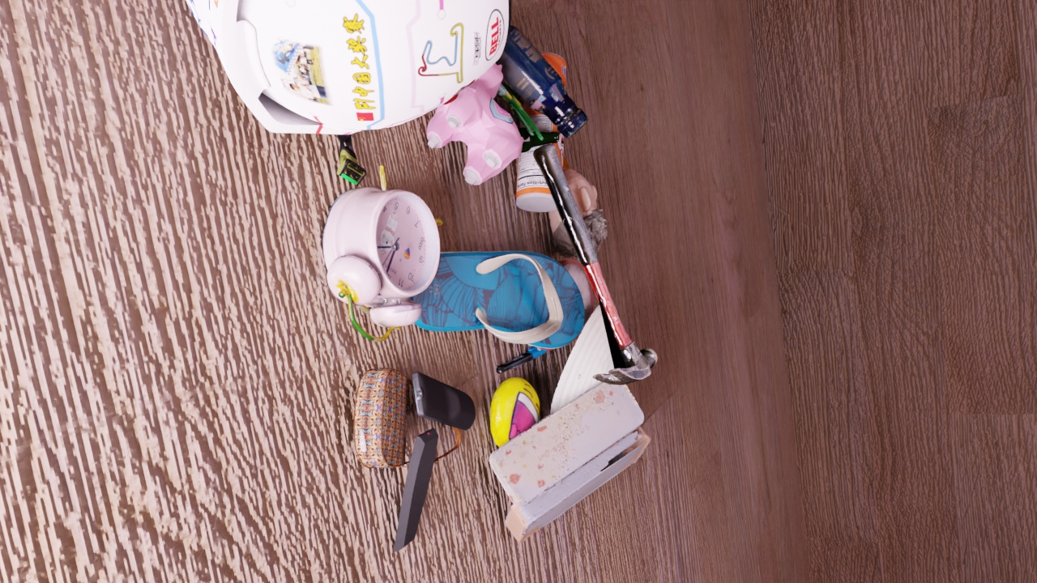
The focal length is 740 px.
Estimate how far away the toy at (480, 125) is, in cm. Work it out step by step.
Edges: (426, 137), (503, 78)
Real size across the line of sight ≈ 11.3 cm
Size in the image = sqrt((503 - 426)^2 + (137 - 78)^2) = 97 px
Distance = focal length * real size / size in the image = 740 * 11.3 / 97 = 86.2 cm
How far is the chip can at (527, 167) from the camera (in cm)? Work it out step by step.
Edges: (548, 52), (535, 212)
Real size across the line of sight ≈ 22.1 cm
Size in the image = sqrt((548 - 535)^2 + (212 - 52)^2) = 161 px
Distance = focal length * real size / size in the image = 740 * 22.1 / 161 = 101.6 cm
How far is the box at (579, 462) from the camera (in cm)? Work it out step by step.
Edges: (508, 495), (641, 409)
Real size across the line of sight ≈ 20.1 cm
Size in the image = sqrt((641 - 508)^2 + (495 - 409)^2) = 158 px
Distance = focal length * real size / size in the image = 740 * 20.1 / 158 = 94.1 cm
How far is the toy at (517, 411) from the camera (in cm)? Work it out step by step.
Edges: (507, 379), (506, 443)
Real size across the line of sight ≈ 8.0 cm
Size in the image = sqrt((507 - 506)^2 + (443 - 379)^2) = 64 px
Distance = focal length * real size / size in the image = 740 * 8.0 / 64 = 92.5 cm
